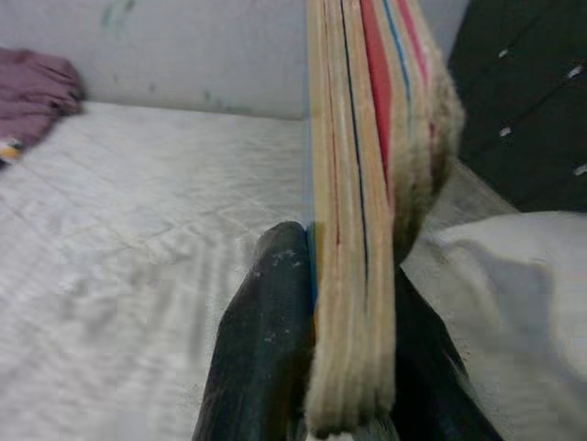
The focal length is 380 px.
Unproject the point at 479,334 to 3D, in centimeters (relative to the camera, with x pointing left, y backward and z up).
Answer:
(-30.0, -60.3, -18.6)

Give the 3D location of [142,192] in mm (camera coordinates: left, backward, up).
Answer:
(335, -816, 62)

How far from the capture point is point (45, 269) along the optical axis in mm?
592

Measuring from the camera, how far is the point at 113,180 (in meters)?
0.840

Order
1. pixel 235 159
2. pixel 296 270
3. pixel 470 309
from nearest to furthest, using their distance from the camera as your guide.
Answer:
pixel 296 270 < pixel 470 309 < pixel 235 159

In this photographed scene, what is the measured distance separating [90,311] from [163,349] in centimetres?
13.1

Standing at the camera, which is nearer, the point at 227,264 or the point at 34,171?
the point at 227,264

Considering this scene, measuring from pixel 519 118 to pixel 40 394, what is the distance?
112.9cm

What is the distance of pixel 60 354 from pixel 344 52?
0.544 meters

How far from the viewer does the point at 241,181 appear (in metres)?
0.909

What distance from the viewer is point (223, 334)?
6.7cm

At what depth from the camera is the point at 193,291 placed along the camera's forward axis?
1.944 feet

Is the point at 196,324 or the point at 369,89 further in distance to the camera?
the point at 196,324

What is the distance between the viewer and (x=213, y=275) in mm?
630

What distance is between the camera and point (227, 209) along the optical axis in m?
0.802

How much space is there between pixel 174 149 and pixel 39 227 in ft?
1.372

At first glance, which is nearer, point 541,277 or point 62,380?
point 62,380

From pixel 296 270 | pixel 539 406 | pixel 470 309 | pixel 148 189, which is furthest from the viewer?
pixel 148 189

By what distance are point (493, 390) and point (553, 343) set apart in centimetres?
10.4

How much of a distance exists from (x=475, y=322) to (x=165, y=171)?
2.429 feet

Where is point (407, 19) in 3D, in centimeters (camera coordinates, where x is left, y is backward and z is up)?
(-2.2, -7.3, 4.0)

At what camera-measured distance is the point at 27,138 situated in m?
0.921

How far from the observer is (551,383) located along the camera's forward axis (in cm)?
51.5
